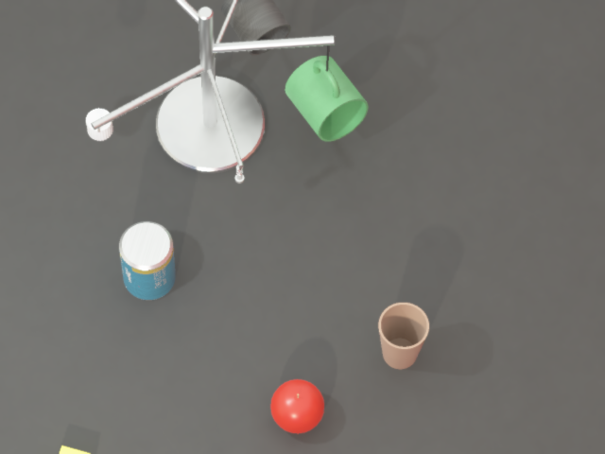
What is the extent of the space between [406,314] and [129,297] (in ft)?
1.296

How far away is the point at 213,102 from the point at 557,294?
1.840 feet

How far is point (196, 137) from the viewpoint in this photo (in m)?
3.238

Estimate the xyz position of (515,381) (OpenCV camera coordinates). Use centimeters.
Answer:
(29.6, 21.5, 309.4)

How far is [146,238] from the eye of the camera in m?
3.059

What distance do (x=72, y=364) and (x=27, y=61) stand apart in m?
0.492

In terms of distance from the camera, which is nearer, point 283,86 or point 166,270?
point 166,270

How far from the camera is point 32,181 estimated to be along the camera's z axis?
3218 mm

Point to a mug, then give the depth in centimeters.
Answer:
(257, 21), 313.7 centimeters

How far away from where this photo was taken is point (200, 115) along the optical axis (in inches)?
128.09

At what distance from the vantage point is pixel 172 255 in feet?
10.068

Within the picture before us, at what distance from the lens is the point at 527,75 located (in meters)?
3.308

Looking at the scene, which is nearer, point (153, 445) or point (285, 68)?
point (153, 445)

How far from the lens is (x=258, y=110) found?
325.9cm

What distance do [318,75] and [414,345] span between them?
1.367ft

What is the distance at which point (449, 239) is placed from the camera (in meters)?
3.188

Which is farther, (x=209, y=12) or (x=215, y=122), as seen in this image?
(x=215, y=122)

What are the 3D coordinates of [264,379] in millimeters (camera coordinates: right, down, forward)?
(-53, 212, 3090)

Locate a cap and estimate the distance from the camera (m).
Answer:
[103,129], 3.072 m
